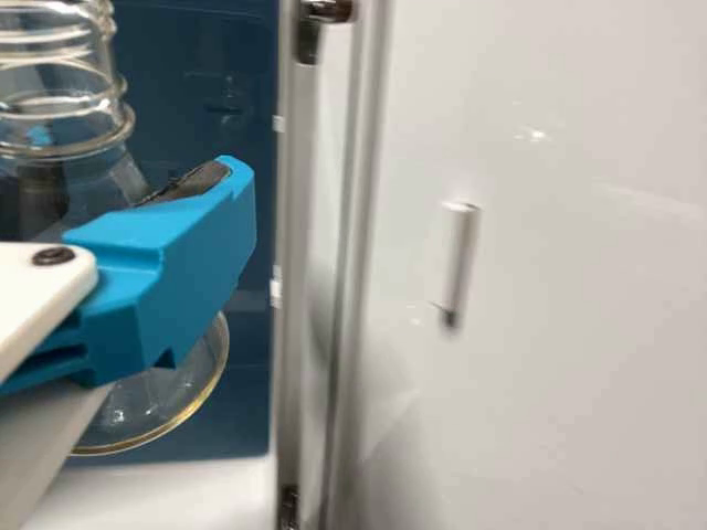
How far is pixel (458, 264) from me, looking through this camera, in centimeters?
Approx. 14.9 cm.
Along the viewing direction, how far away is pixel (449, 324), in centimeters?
Approx. 15.7 cm.
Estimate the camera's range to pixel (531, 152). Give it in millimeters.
Approx. 125 mm.
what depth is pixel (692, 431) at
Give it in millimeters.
Approx. 100 mm.
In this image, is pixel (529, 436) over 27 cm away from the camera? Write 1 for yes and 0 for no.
0
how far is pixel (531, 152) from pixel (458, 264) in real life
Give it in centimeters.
Approx. 4.0 cm.
